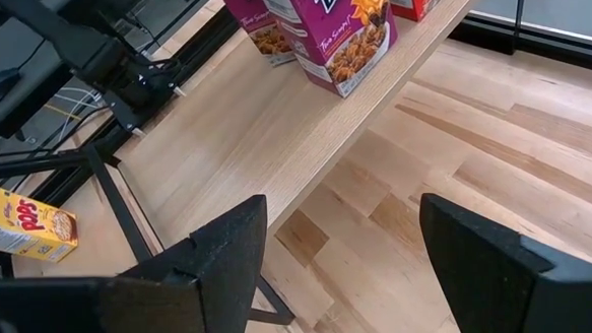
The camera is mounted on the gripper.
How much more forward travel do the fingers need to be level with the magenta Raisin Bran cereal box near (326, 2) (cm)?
13.5 cm
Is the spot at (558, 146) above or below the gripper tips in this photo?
above
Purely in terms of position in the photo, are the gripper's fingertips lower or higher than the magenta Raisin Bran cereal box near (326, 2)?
lower
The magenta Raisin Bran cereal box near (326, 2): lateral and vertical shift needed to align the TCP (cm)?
0.4 cm to the left; 7.0 cm up
